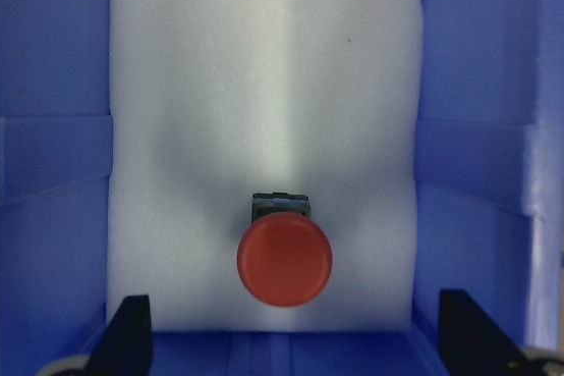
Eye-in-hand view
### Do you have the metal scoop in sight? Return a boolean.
False

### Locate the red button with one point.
(285,261)

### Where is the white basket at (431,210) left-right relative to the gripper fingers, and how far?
Not visible

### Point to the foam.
(266,40)

